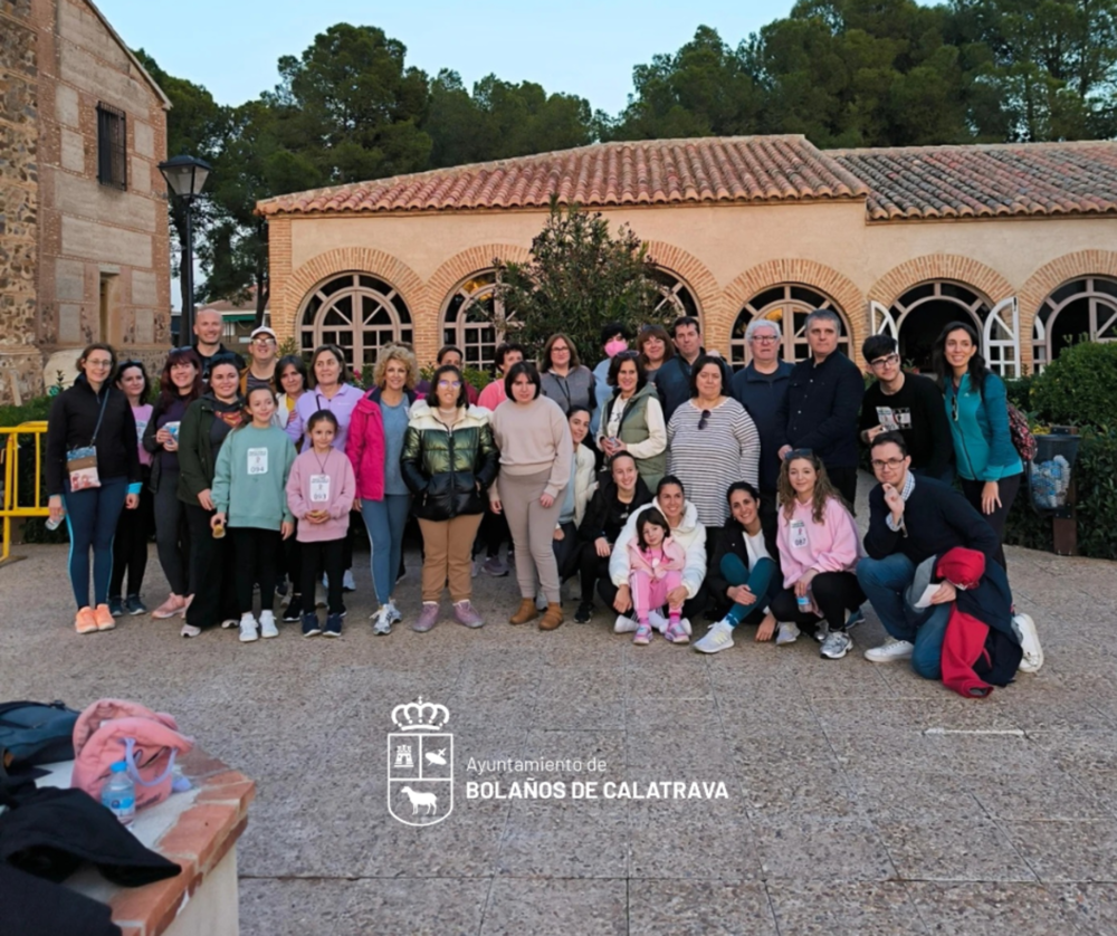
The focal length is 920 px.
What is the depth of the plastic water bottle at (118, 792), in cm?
212.7
